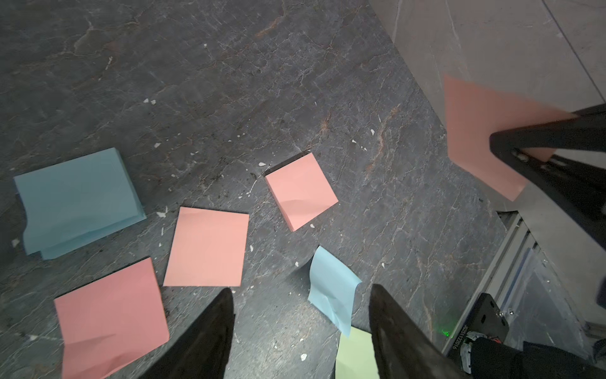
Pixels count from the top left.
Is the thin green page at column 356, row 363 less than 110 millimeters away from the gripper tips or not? no
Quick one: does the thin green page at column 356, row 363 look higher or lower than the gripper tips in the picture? lower
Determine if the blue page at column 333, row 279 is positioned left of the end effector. no
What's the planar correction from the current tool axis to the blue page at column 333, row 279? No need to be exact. right by 40 millimeters / down by 140 millimeters
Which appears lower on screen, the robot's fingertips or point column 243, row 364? point column 243, row 364
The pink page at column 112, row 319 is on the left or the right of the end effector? left
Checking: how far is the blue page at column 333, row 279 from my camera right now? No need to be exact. 272 millimeters
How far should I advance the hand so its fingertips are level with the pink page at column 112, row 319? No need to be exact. 58 millimeters
